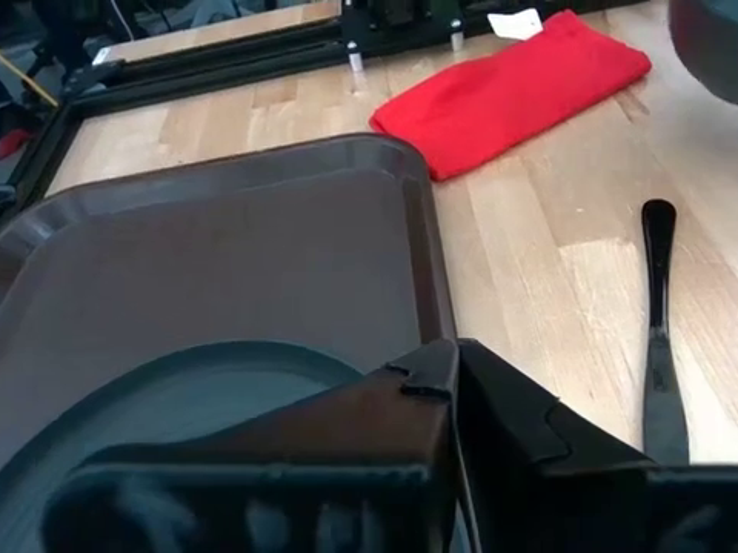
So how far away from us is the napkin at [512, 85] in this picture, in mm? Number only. 431
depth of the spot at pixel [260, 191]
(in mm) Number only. 419
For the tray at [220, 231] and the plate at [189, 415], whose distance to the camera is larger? tray
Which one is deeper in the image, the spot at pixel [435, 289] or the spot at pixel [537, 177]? spot at pixel [537, 177]
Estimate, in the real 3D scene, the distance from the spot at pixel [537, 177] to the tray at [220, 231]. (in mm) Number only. 246
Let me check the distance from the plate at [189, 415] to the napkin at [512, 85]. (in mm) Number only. 366
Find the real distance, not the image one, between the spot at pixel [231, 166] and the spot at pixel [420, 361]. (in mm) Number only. 376
